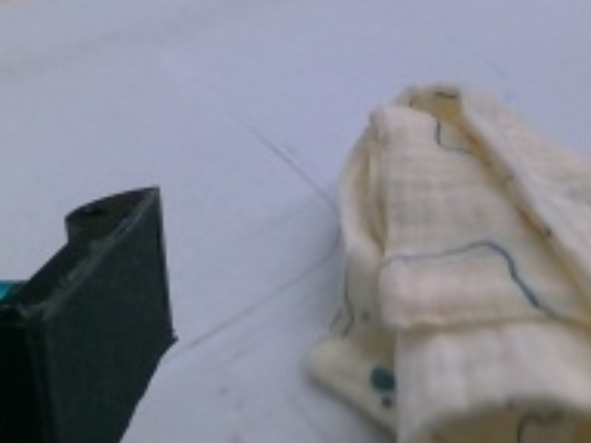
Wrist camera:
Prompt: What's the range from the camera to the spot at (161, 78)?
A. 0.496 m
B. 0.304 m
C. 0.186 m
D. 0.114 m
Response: B

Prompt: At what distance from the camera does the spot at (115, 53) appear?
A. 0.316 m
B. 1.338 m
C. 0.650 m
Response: A

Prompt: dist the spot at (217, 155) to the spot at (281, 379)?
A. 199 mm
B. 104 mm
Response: B

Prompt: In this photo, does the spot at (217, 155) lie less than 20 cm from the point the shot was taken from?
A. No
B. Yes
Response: A

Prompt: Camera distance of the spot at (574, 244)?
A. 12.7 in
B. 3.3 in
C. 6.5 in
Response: C

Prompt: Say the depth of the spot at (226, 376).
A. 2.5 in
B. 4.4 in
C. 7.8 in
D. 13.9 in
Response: C

